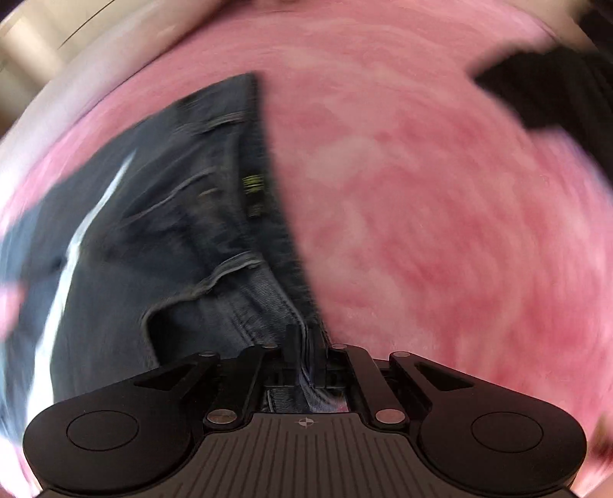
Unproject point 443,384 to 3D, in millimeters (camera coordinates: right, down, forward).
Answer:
(41, 35, 73)

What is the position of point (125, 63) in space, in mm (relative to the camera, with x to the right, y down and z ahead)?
(-389, -438, 396)

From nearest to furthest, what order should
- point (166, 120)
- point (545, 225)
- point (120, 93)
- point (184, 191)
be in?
point (545, 225) < point (184, 191) < point (166, 120) < point (120, 93)

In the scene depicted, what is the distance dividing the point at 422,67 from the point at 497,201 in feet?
0.611

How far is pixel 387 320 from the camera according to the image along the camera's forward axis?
0.542ft

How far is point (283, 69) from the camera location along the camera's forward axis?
0.290 metres

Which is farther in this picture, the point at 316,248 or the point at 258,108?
the point at 258,108

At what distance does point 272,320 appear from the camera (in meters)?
0.176

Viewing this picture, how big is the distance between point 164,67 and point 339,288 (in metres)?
0.537

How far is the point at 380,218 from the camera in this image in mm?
190

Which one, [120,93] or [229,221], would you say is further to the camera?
[120,93]

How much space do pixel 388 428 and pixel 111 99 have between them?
68.6 centimetres

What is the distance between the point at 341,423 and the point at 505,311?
0.464 ft

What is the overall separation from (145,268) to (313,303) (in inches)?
5.83

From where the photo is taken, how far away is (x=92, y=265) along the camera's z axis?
9.23 inches

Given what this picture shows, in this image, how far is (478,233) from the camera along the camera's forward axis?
16.6 centimetres

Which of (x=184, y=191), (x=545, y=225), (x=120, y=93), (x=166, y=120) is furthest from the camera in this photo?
(x=120, y=93)

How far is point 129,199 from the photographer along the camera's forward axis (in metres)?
0.250

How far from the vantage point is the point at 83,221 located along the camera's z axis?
26.9cm

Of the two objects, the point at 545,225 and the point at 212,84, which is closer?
the point at 545,225

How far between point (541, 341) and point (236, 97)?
354 millimetres

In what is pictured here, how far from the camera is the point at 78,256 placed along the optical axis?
24.5 centimetres

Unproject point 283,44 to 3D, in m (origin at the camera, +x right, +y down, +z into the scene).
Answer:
(-0.035, -0.323, 0.319)
